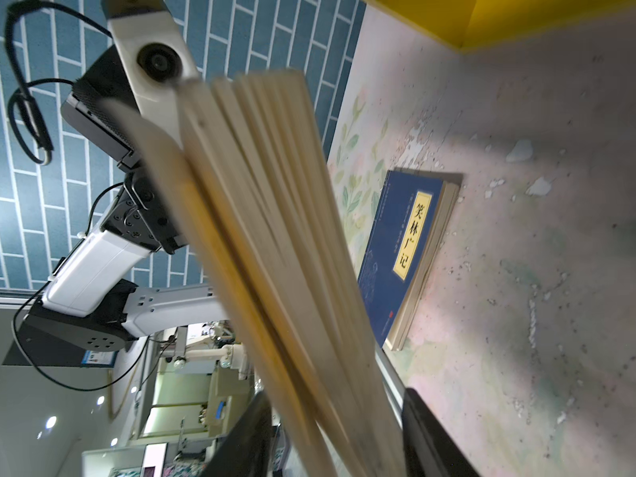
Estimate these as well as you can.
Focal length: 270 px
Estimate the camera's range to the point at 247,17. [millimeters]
It's about 573 millimeters away.
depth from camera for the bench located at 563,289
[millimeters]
About 169 millimeters from the camera.
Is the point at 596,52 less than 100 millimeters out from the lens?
nope
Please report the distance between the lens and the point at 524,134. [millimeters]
It's roughly 210 millimeters from the lens.
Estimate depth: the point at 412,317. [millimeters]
Maybe 296 millimeters.
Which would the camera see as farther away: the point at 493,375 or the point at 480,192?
The point at 480,192 sits farther back.
